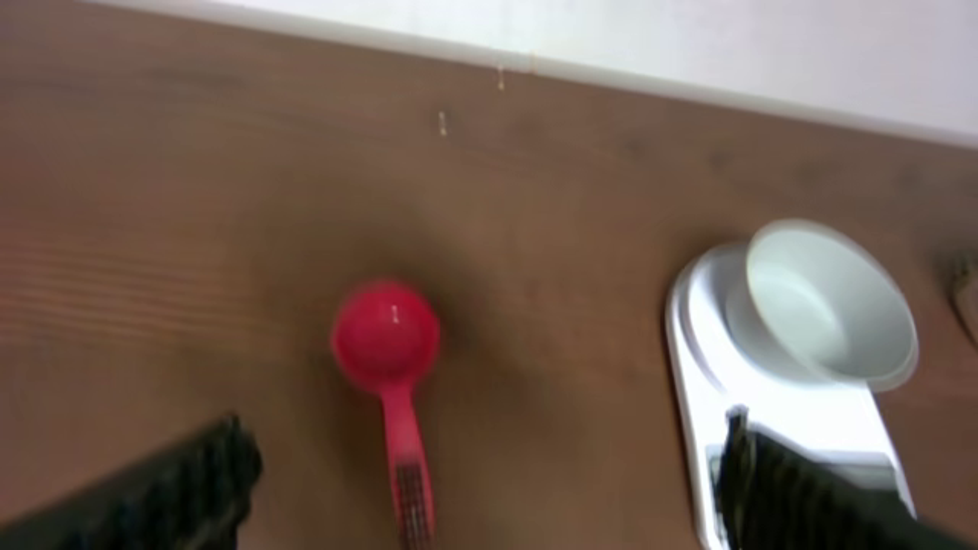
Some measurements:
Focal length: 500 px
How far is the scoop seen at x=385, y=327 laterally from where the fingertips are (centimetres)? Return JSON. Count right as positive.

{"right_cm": -6.9}

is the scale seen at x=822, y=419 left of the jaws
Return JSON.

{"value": false}

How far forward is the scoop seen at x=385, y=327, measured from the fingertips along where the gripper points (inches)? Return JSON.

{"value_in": 8.1}

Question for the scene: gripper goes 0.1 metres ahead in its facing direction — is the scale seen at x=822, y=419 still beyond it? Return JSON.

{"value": true}

